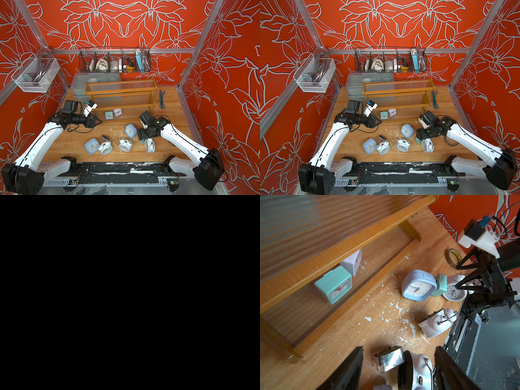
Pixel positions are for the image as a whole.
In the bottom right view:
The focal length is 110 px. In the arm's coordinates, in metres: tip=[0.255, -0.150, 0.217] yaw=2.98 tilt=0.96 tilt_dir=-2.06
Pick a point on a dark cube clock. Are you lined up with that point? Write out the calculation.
Dark cube clock: pixel (388, 359)
Where the gripper would land if lowered straight down: (362, 344)
Error right in the picture ≈ 0.045 m
Error up in the picture ≈ -0.024 m
Picture right, in the arm's axes = (cos(yaw), sin(yaw)) = (cos(2.98), sin(2.98)) = (-0.987, 0.161)
Picture up, in the arm's axes = (-sin(yaw), cos(yaw)) = (-0.161, -0.987)
Move = error right × picture right + error up × picture up = 0.045 × (-0.987, 0.161) + (-0.024) × (-0.161, -0.987) = (-0.041, 0.031) m
Goal = tip + move = (0.255, -0.150) + (-0.041, 0.031) = (0.214, -0.119) m
Distance to move = √((-0.041)² + 0.031²) = 0.051 m
Lined up (within 0.02 m)? 0.051 ≥ 0.02, so no
